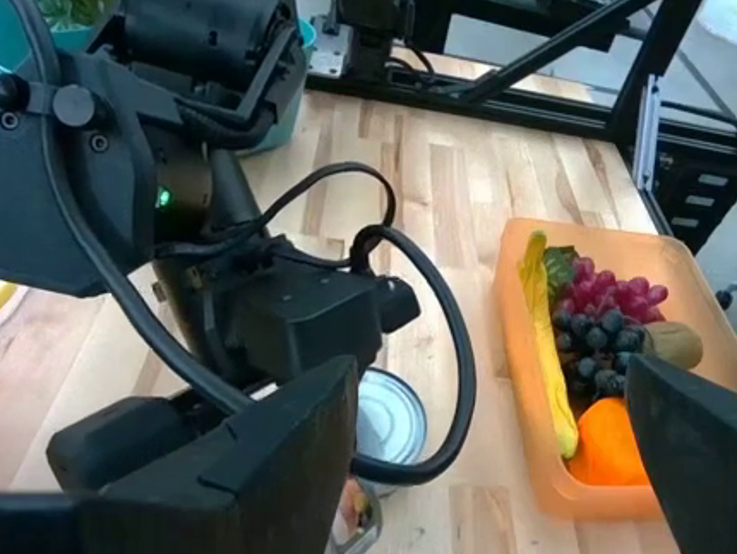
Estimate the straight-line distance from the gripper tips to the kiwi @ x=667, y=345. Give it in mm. Distance is 396 mm.
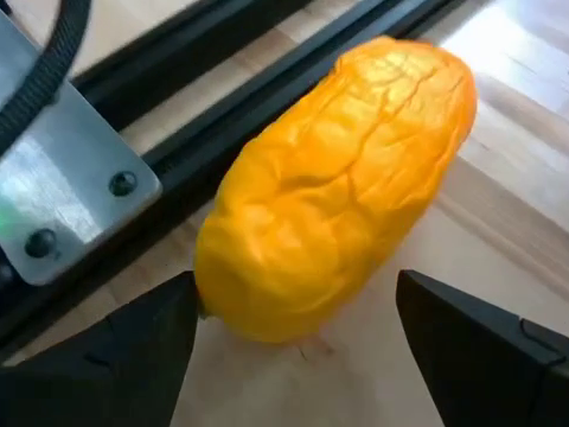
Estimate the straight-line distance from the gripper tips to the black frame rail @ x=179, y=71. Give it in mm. Distance is 111 mm.
